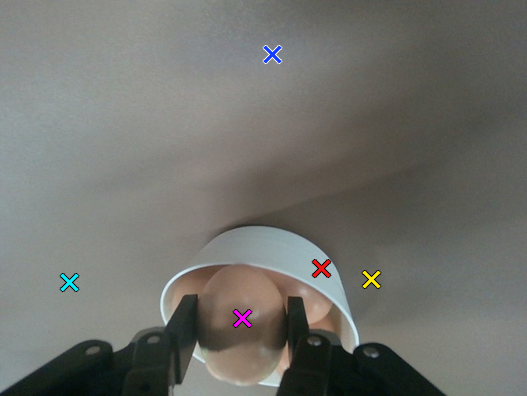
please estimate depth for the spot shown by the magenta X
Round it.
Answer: 14 centimetres
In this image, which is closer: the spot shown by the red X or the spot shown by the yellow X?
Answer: The spot shown by the red X
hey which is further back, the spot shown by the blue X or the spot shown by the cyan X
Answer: The spot shown by the cyan X
